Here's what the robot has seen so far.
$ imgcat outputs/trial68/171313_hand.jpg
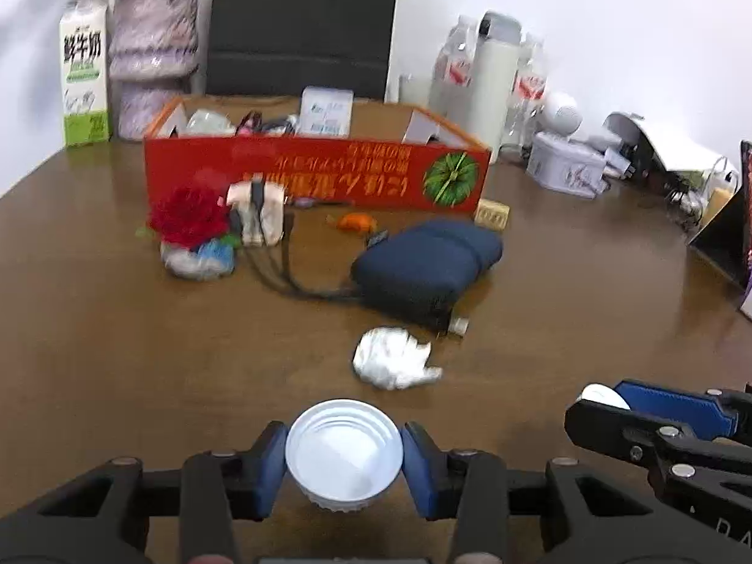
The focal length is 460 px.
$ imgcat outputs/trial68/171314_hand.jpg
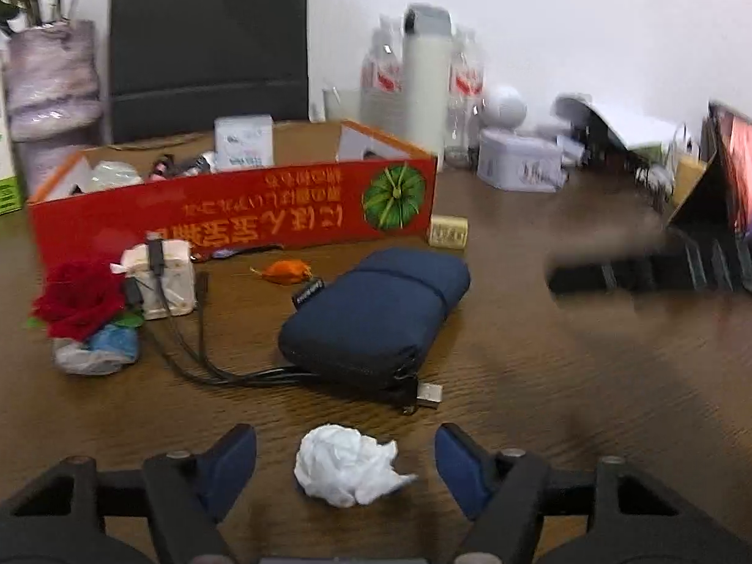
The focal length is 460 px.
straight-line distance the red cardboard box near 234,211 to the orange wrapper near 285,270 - 6.5 centimeters
